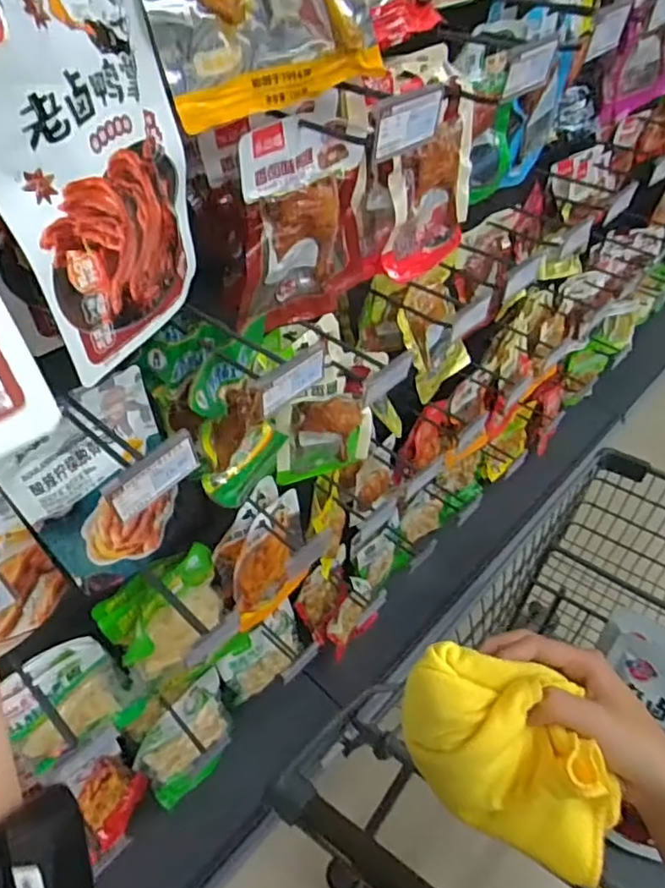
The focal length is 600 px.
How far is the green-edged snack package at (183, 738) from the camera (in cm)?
104.3
